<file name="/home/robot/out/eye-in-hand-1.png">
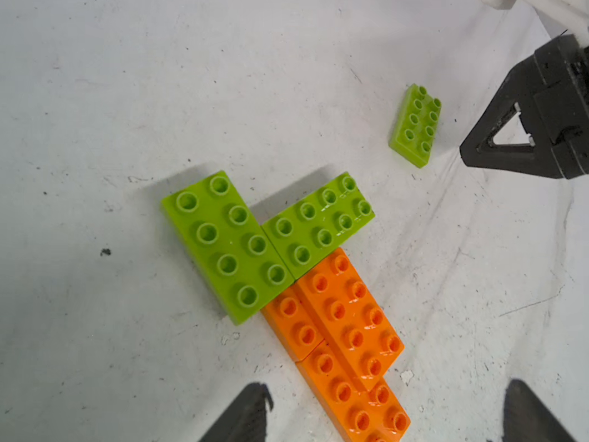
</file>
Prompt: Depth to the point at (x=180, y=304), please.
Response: That's 19 centimeters.

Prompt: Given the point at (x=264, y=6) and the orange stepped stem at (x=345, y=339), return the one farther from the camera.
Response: Looks like the point at (x=264, y=6).

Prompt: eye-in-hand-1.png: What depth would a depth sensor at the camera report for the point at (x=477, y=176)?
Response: 30 centimeters from the camera.

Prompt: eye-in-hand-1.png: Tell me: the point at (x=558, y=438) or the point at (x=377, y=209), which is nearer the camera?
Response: The point at (x=558, y=438), I think.

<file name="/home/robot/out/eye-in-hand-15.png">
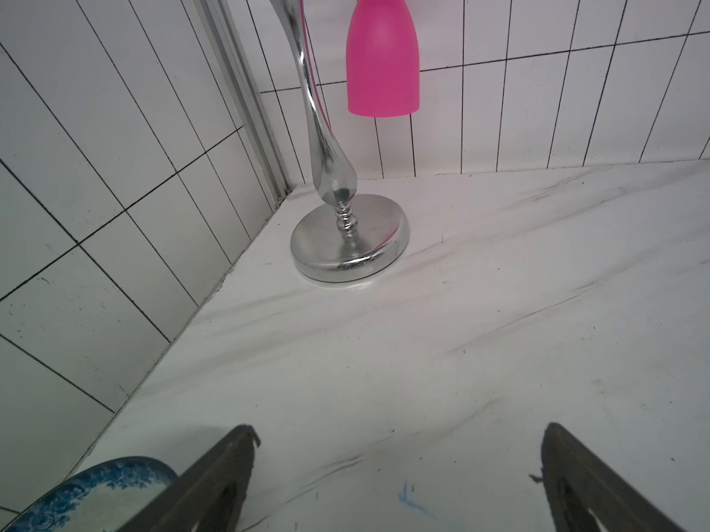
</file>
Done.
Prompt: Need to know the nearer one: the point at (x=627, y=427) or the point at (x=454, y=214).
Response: Going with the point at (x=627, y=427).

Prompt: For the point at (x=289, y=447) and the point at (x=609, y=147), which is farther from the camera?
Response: The point at (x=609, y=147), it's more distant.

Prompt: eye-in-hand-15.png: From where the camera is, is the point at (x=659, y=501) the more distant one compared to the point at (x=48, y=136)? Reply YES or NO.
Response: NO

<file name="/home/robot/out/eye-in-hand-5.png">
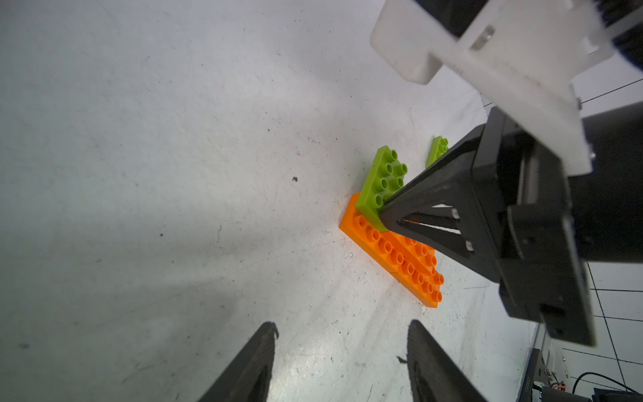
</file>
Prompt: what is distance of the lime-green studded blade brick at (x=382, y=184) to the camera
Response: Around 18 centimeters.

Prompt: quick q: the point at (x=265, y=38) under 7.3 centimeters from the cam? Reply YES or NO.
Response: NO

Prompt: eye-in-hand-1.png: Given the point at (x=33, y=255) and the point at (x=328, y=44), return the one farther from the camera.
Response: It would be the point at (x=328, y=44).

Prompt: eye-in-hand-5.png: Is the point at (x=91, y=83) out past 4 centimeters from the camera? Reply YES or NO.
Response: YES

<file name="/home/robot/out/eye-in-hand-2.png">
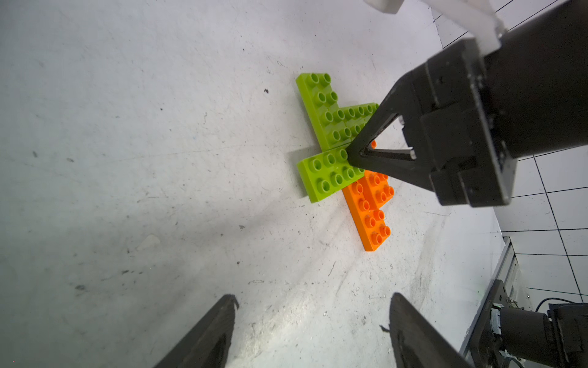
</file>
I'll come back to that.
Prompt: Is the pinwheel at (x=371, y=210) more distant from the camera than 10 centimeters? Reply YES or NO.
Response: YES

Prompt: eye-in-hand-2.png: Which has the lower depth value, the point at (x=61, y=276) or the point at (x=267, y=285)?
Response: The point at (x=61, y=276), by the look of it.

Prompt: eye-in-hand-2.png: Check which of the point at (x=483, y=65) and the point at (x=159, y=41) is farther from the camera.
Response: The point at (x=159, y=41) is farther.

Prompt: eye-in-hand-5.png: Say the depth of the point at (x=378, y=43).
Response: About 9 centimeters.

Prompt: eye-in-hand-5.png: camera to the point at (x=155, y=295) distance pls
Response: 9 centimeters from the camera.

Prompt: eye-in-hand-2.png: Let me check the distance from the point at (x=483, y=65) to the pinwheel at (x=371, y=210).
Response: About 13 centimeters.

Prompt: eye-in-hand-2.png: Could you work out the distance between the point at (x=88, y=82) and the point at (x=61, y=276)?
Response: It's about 8 centimeters.

